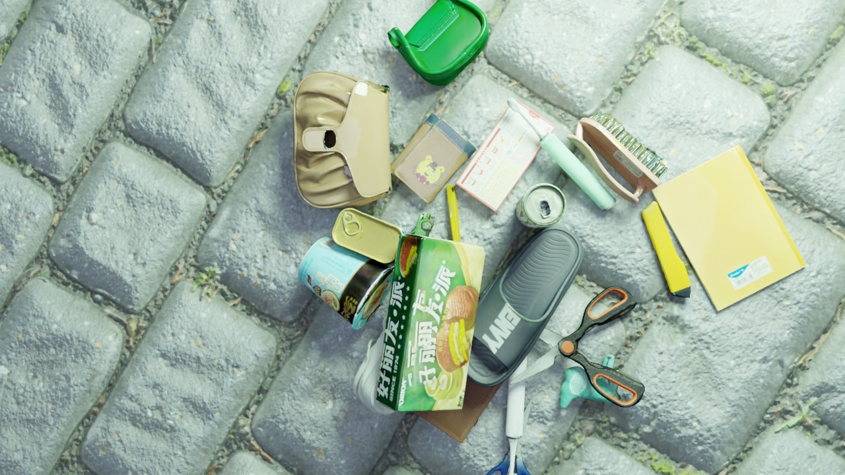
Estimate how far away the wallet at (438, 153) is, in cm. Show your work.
Edge pixels: (455, 129), (407, 186)
Actual span ≈ 11.4 cm
Apparent span = sqrt((455 - 407)^2 + (186 - 129)^2) = 75 px
Focal length ≈ 610 px
Depth = focal length * actual span / apparent span = 610 * 11.4 / 75 = 92.7 cm
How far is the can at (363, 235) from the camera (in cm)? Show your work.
Edge pixels: (335, 222), (397, 247)
Actual span ≈ 10.2 cm
Apparent span = sqrt((397 - 335)^2 + (247 - 222)^2) = 67 px
Depth = focal length * actual span / apparent span = 610 * 10.2 / 67 = 92.9 cm
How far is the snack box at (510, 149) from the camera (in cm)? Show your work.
Edge pixels: (536, 113), (475, 198)
Actual span ≈ 15.9 cm
Apparent span = sqrt((536 - 475)^2 + (198 - 113)^2) = 105 px
Depth = focal length * actual span / apparent span = 610 * 15.9 / 105 = 92.4 cm
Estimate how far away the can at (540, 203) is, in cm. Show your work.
Edge pixels: (516, 206), (565, 206)
Actual span ≈ 7.0 cm
Apparent span = 565 - 516 = 49 px
Depth = focal length * actual span / apparent span = 610 * 7.0 / 49 = 87.1 cm
